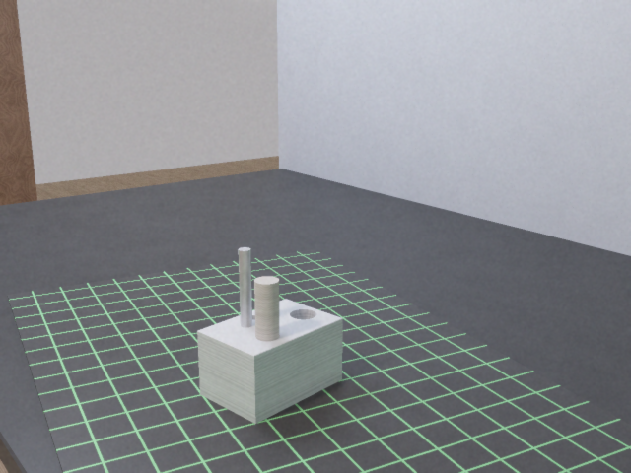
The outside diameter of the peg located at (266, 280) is 2.0 centimeters.
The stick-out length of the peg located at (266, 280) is 4.8 centimeters.
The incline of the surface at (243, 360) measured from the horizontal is 90°.
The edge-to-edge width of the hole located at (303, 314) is 2.4 centimeters.
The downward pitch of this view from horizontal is 16°.
